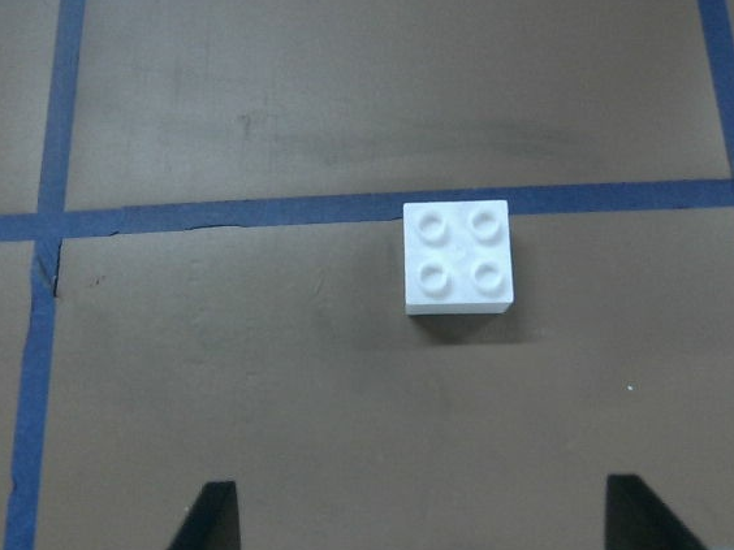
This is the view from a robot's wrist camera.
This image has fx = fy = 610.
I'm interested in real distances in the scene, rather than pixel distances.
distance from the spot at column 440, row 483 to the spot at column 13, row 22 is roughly 23.3 centimeters
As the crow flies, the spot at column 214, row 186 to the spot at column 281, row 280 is 4.2 centimeters.
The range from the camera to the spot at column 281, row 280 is 20.4 centimeters.
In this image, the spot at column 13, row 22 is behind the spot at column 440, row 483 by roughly 5.1 centimeters.
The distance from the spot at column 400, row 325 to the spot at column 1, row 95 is 17.3 centimeters.
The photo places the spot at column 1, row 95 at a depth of 22.8 centimeters.
